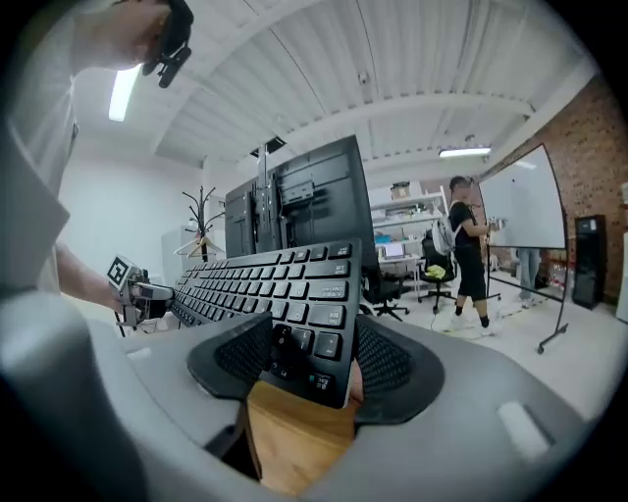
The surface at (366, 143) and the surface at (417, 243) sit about 2263 millimeters from each other.
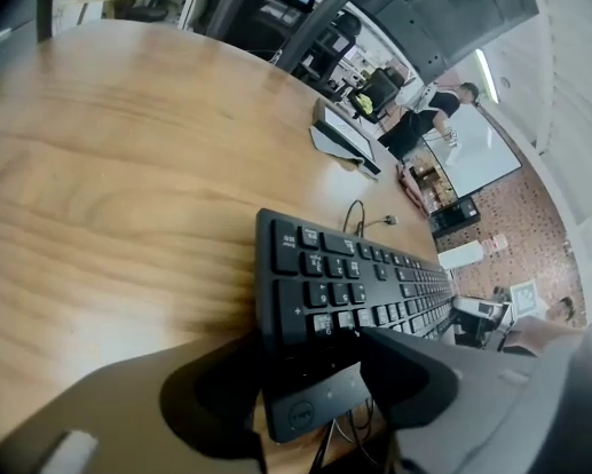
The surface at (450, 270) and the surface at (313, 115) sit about 3532 millimeters from each other.
